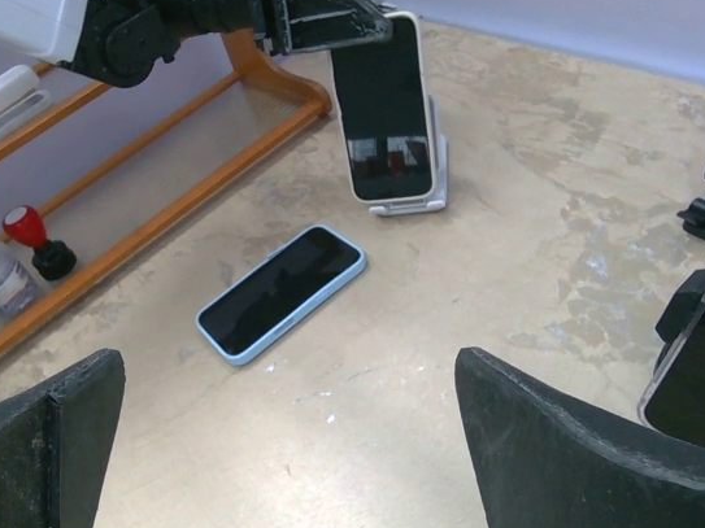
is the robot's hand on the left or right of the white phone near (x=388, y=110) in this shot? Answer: Left.
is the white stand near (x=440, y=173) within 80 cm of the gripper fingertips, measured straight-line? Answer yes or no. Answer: Yes.
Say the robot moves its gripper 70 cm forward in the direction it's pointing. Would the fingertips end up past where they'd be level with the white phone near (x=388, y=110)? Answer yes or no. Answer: Yes.
